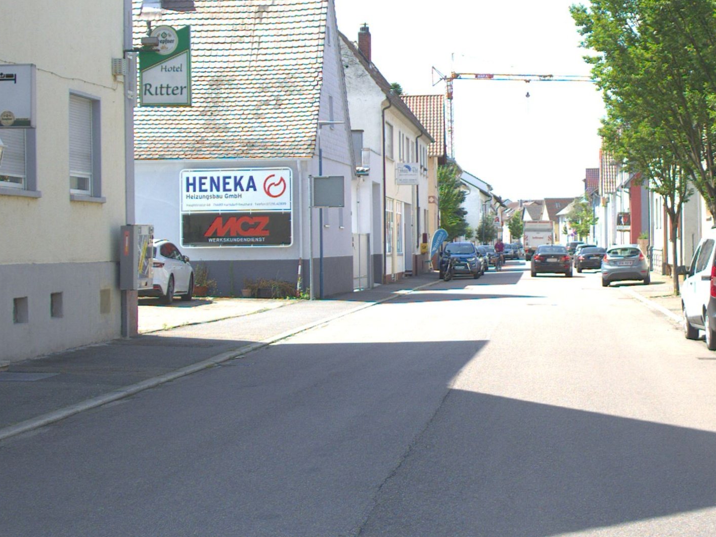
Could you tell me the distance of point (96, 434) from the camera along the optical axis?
581 inches

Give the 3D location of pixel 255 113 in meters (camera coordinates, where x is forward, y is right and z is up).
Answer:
(48.43, -2.86, 4.31)

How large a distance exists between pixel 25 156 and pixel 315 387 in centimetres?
631

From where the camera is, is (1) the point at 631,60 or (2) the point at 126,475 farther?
(1) the point at 631,60

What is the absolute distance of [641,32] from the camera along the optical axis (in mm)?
34484

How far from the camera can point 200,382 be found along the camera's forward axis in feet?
66.7

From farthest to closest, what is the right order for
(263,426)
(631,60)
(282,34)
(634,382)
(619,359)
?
(282,34) > (631,60) > (619,359) > (634,382) > (263,426)

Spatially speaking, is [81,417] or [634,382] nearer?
[81,417]

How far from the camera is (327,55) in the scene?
49.2 meters

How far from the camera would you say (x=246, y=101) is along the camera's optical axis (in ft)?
160

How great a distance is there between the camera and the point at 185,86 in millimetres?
28380

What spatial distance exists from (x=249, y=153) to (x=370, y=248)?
1008 centimetres

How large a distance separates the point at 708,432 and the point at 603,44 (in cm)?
2240

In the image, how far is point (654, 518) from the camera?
9.77m

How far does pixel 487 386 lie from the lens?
61.0 ft

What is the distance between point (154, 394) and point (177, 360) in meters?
4.23

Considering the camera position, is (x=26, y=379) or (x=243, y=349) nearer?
(x=26, y=379)

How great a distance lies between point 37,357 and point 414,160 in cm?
4877

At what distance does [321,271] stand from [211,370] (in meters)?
25.0

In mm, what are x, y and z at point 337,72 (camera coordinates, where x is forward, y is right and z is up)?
(49405, -578, 5551)

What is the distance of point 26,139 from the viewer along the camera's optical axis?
76.0ft

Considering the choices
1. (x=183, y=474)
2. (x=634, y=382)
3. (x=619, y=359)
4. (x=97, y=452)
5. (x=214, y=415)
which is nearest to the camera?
(x=183, y=474)

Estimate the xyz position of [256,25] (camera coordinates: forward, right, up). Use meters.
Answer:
(50.49, -2.95, 7.02)
